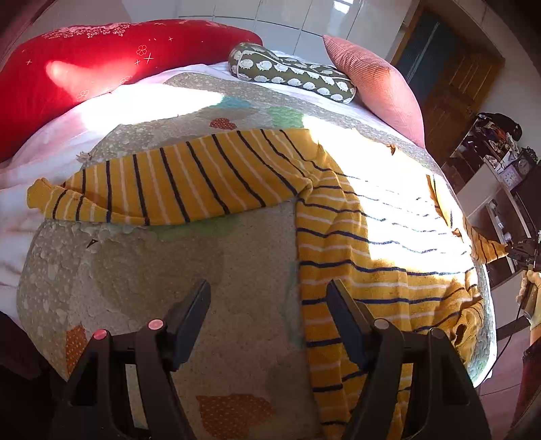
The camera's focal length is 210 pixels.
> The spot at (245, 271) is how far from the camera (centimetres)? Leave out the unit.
19.1
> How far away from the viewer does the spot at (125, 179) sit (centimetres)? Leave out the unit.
21.0
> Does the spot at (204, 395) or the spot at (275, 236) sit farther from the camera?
spot at (275, 236)
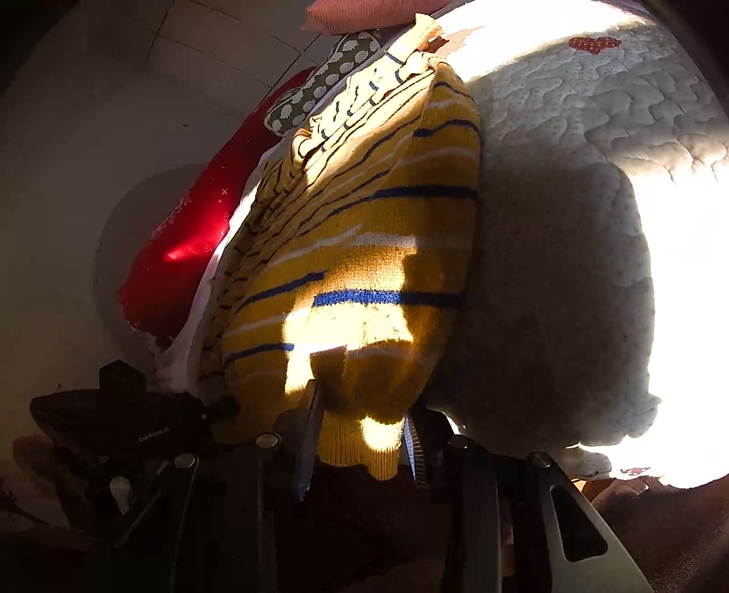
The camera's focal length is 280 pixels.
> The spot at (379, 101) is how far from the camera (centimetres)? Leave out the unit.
24.5
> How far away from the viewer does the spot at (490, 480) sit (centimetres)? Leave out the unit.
5.7
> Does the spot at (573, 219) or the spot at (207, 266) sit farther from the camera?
spot at (207, 266)
